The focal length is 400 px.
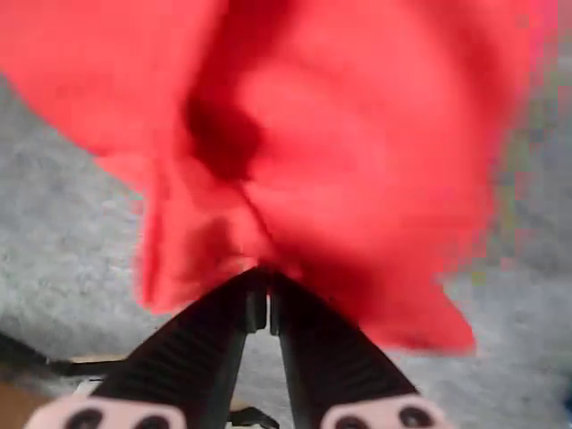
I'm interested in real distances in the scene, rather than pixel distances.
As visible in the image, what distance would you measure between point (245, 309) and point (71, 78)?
77 millimetres

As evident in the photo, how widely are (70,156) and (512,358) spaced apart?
0.169 metres

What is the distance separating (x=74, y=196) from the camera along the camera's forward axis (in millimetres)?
129

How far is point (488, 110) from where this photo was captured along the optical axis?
0.099 meters

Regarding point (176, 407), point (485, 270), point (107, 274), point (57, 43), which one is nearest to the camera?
point (176, 407)

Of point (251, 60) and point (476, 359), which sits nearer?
point (251, 60)

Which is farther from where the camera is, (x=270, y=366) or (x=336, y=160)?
(x=270, y=366)

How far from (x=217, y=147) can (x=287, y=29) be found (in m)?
0.035

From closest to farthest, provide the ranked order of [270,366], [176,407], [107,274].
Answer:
[176,407] → [107,274] → [270,366]

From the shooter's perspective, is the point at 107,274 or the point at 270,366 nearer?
the point at 107,274

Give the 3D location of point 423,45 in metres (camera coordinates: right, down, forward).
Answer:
(0.029, -0.038, 0.091)

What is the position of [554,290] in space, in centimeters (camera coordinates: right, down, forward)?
(8.4, 2.4, 13.1)

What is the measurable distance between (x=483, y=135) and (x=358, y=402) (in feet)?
0.232

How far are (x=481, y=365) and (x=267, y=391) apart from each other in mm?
93

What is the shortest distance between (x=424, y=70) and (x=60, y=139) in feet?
0.330

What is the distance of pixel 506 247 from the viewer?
12.2 cm

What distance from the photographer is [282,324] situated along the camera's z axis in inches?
4.41

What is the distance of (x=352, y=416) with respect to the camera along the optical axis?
75 millimetres

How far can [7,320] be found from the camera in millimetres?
177

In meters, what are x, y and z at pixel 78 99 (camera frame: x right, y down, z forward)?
(-0.057, -0.031, 0.107)

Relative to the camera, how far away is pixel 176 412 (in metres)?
0.073

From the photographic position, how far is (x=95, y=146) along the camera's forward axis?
0.373ft

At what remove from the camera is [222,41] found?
0.090 meters
